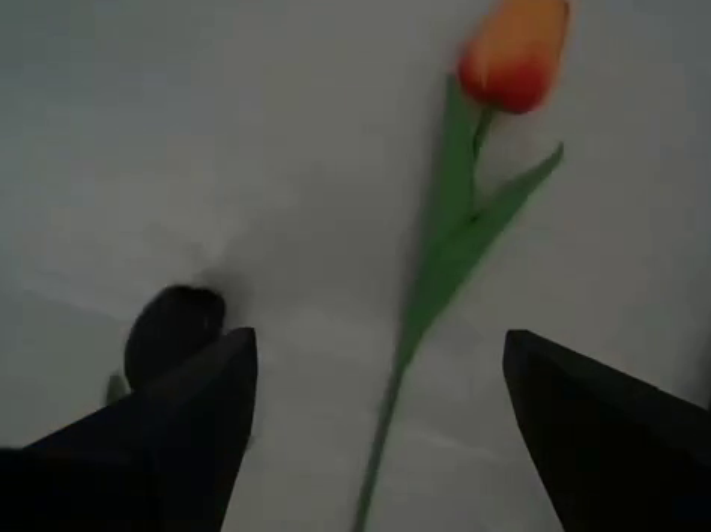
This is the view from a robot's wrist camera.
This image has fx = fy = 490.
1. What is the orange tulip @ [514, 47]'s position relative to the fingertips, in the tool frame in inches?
2 inches right, 3 inches up, 4 inches forward
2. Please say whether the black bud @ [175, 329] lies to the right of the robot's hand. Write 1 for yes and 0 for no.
0
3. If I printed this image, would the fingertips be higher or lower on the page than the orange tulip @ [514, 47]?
lower
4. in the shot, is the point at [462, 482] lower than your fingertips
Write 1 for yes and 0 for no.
1
